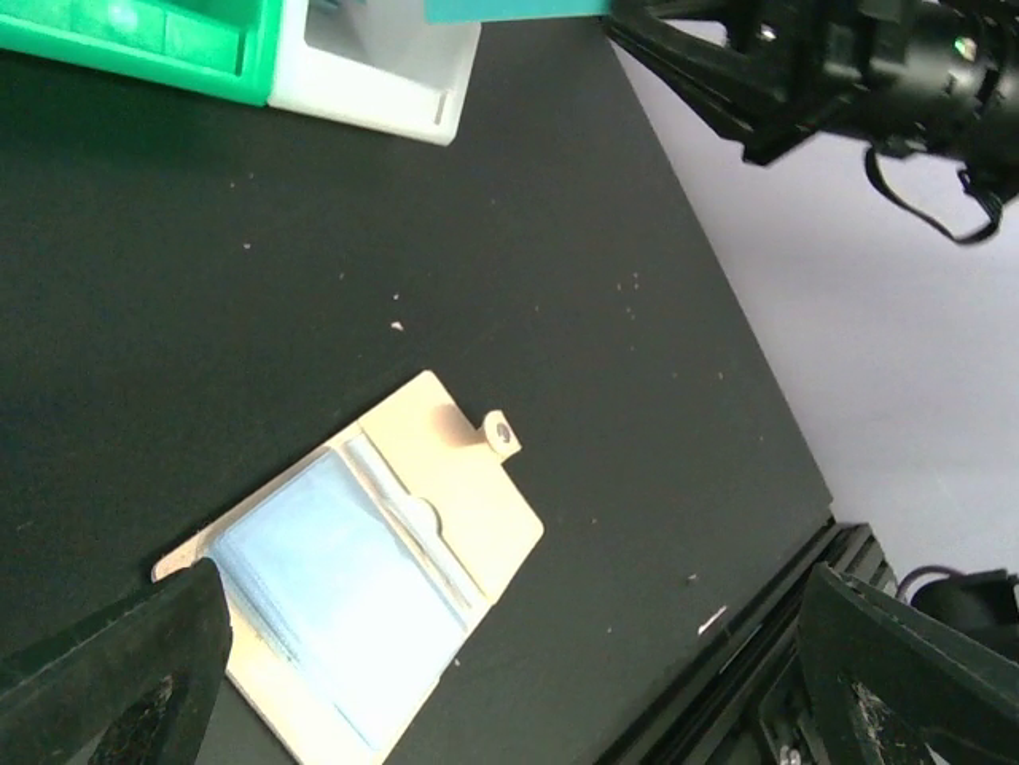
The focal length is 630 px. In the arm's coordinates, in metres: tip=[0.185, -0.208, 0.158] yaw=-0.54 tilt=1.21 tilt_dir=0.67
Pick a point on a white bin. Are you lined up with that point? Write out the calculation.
White bin: at (379, 40)
Going straight down, the gripper lands at: (173, 705)
Offset right in the image ≈ -0.003 m
Offset up in the image ≈ 0.364 m
Image right, in the arm's axes = (cos(yaw), sin(yaw)) = (cos(-0.54), sin(-0.54)) = (0.858, -0.514)
Image up, in the arm's axes = (-sin(yaw), cos(yaw)) = (0.514, 0.858)
Move = offset right × image right + offset up × image up = -0.003 × (0.858, -0.514) + 0.364 × (0.514, 0.858) = (0.185, 0.314) m
Target = tip + move = (0.185, -0.208) + (0.185, 0.314) = (0.370, 0.106) m
Length of the move = √(0.185² + 0.314²) = 0.364 m
Lined up (within 0.02 m)? 0.364 ≥ 0.02, so no
